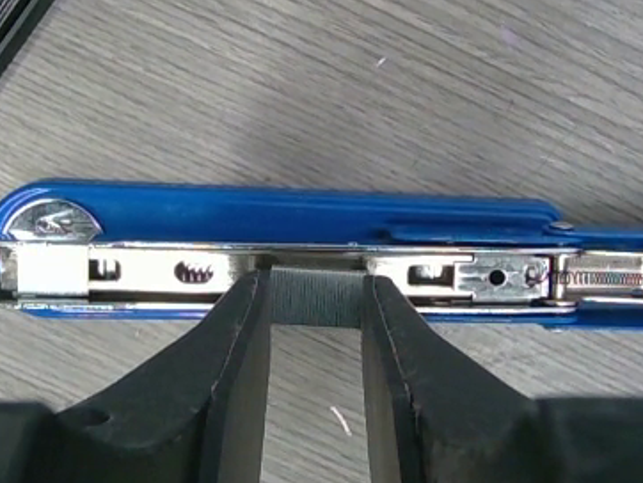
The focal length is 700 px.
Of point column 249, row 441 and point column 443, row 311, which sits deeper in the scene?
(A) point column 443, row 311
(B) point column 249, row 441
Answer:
A
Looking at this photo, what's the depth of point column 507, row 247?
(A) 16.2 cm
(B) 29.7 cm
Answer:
A
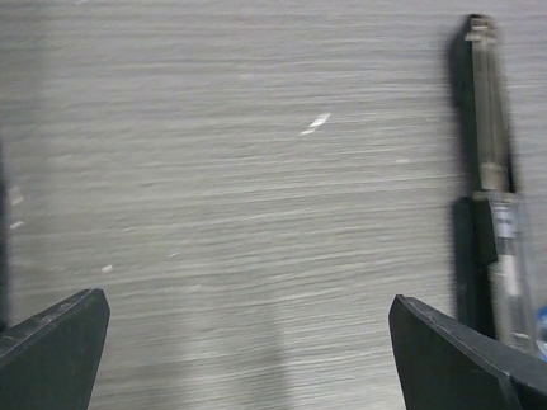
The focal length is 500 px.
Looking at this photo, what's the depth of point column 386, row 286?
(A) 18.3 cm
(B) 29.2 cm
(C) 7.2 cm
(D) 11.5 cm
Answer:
B
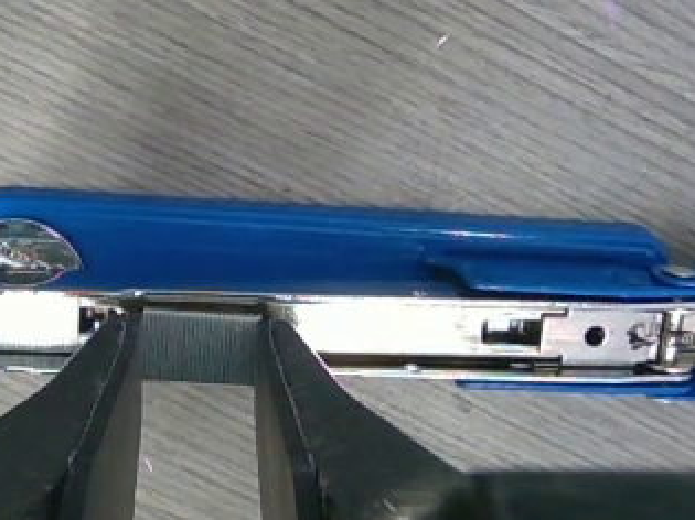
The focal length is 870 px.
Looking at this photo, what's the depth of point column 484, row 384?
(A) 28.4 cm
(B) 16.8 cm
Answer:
B
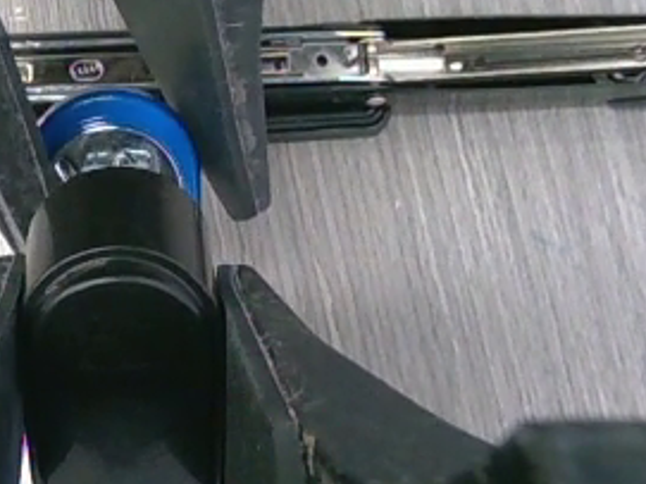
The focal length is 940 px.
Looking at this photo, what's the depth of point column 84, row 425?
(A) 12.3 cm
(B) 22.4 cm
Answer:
A
